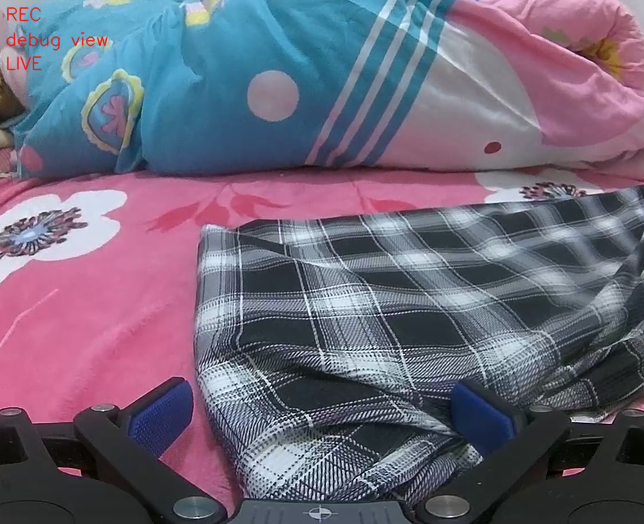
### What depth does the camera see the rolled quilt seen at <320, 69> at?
The rolled quilt seen at <320, 69> sits about 41.6 cm away.

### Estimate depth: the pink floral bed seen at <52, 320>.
The pink floral bed seen at <52, 320> sits about 22.0 cm away.

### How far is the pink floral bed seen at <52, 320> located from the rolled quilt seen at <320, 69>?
Estimated: 34.7 cm.

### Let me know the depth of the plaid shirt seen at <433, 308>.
It's roughly 20.6 cm from the lens.

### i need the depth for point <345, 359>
It's 16.1 cm away.

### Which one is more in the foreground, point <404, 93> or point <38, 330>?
Looks like point <38, 330>.

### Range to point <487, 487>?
The camera is 6.1 cm from point <487, 487>.

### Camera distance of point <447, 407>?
Its depth is about 14.2 cm.

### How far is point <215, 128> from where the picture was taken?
Estimated at 46.5 cm.

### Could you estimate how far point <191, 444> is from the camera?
It's roughly 14.2 cm from the lens.

